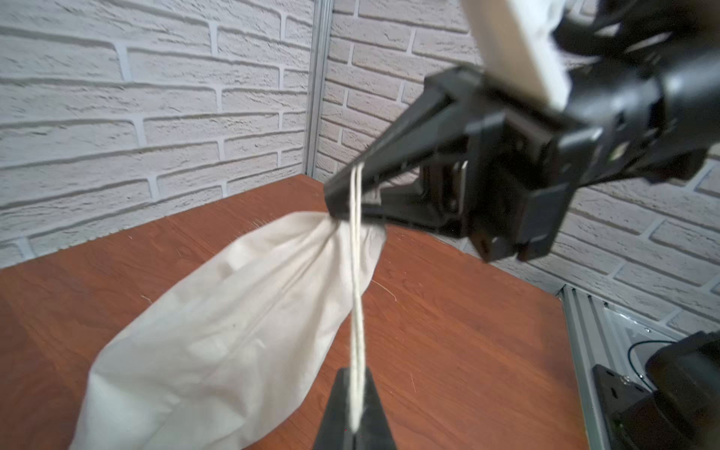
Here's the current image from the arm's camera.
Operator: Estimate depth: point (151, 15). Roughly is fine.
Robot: roughly 0.37 metres
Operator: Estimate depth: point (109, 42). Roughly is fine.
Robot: roughly 0.34 metres
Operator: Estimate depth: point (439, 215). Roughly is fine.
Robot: roughly 0.15 metres
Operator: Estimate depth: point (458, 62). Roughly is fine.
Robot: roughly 0.53 metres
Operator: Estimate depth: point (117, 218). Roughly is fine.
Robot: roughly 0.43 metres
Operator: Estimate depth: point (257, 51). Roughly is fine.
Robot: roughly 0.52 metres
